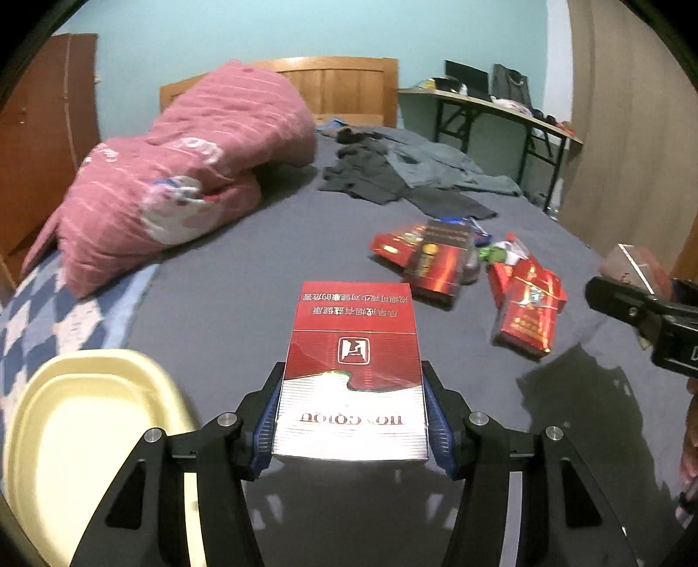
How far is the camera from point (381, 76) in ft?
3.910

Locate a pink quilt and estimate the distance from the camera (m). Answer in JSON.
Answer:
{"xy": [183, 175], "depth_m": 0.291}

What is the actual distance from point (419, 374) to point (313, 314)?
1.99 inches

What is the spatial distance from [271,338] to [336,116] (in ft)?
5.235

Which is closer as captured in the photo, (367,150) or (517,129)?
(367,150)

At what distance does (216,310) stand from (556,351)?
0.376 m

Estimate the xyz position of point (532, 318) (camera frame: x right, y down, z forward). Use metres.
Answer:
(0.177, 0.017, 0.222)

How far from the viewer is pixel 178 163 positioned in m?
0.282

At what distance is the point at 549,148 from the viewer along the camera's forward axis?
54.20 inches

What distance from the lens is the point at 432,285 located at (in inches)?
10.43

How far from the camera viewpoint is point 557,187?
4.941ft

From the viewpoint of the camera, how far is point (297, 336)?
108mm

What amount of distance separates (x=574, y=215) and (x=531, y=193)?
0.502 metres

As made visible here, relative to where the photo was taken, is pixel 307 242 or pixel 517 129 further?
pixel 517 129

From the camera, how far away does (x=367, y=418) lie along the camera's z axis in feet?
0.281

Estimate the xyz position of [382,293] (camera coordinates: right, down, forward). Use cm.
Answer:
(1.5, -0.3, 12.6)

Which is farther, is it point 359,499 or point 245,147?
point 245,147

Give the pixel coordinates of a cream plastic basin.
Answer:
[87, 419]

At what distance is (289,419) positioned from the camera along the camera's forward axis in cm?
8.5
